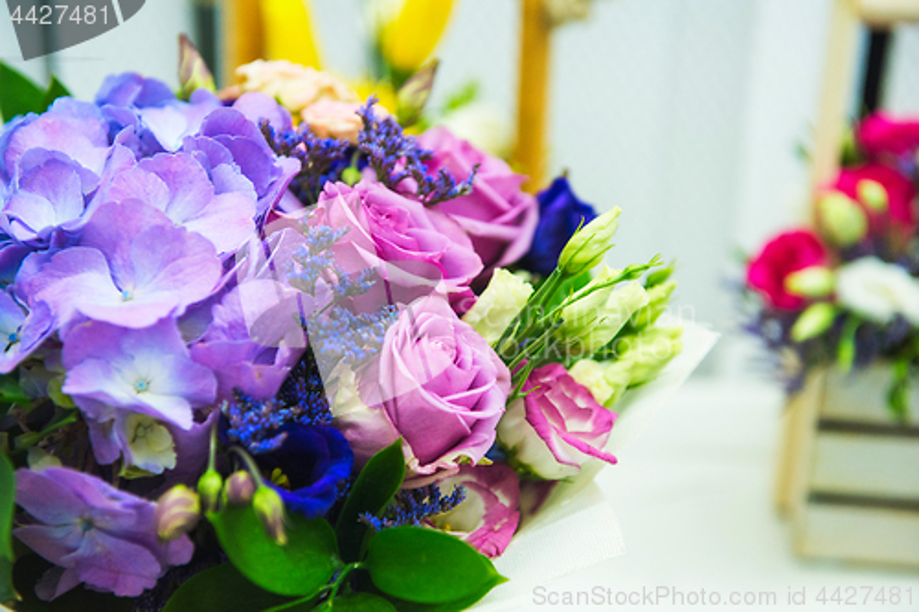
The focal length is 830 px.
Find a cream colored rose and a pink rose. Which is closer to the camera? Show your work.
Cream colored rose: at (293, 83), depth ≈ 36.3 cm
Pink rose: at (438, 388), depth ≈ 26.6 cm
Depths: 26.6 < 36.3
Closer: pink rose
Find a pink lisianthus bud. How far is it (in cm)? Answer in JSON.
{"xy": [555, 425], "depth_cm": 29.6}
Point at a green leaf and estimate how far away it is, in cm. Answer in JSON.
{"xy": [429, 566], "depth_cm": 26.5}
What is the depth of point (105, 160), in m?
0.284
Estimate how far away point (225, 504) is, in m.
0.238
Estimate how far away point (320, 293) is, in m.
0.263
